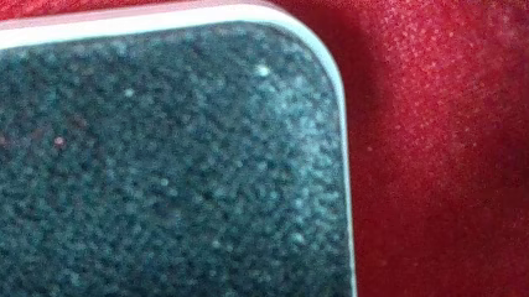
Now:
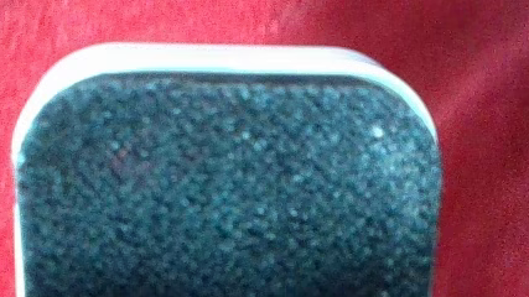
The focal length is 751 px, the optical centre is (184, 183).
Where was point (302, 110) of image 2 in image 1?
moved
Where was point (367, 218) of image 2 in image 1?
moved
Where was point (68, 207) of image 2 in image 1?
moved
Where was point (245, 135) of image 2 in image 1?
moved
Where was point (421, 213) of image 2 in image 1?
moved
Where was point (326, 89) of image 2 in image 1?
moved
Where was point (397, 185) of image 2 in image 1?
moved
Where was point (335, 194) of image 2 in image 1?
moved
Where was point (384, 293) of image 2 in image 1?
moved
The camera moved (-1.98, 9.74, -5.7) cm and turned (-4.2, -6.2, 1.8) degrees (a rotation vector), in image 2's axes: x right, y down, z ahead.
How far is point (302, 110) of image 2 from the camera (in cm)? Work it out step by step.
In image 1: it moved, so can't triangulate
Estimated depth ≈ 9.6 cm
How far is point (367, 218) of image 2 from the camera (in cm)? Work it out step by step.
In image 1: it moved, so can't triangulate
Estimated depth ≈ 9.8 cm
